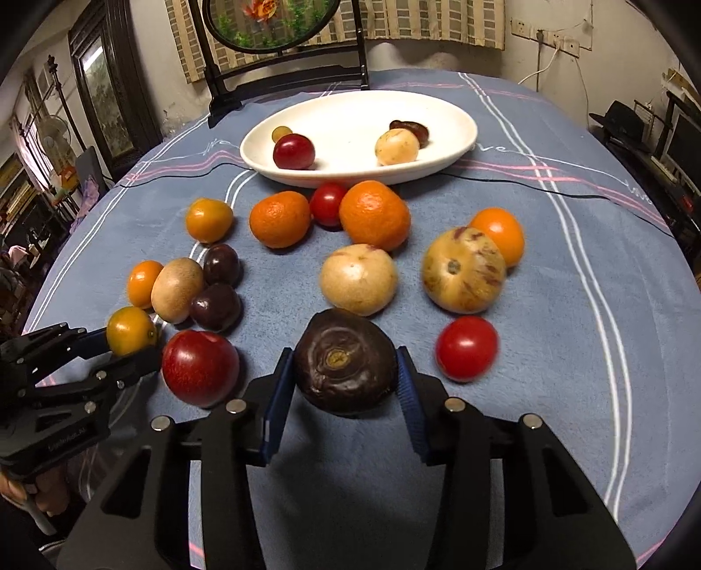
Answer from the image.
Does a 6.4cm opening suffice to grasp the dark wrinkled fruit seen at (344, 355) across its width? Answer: Yes.
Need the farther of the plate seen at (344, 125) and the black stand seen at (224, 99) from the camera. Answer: black stand
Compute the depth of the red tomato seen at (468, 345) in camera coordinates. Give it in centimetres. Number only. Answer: 10.4
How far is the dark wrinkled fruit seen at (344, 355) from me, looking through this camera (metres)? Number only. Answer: 0.106
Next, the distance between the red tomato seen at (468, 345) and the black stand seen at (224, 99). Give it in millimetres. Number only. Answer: 684
